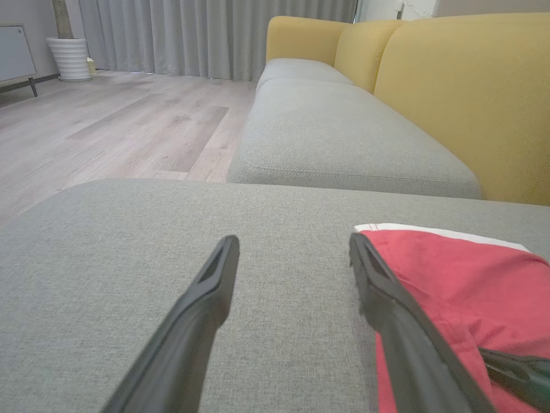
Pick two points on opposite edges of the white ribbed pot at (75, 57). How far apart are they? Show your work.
Physical size ~ 28.2 cm
Edge pixels: (55, 60), (87, 56)
Apparent size = sqrt((87 - 55)**2 + (60 - 56)**2) = 32 px
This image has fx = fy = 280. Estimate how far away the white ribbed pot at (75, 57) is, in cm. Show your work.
Distance from the camera = focal length * physical size / apparent size = 280 * 28.2 / 32 = 246.8 cm
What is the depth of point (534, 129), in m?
0.544
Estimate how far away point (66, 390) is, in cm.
16.4
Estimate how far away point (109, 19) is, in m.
3.005
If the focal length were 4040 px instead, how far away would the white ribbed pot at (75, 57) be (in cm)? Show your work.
Distance from the camera = focal length * physical size / apparent size = 4040 * 28.2 / 32 = 3560.2 cm
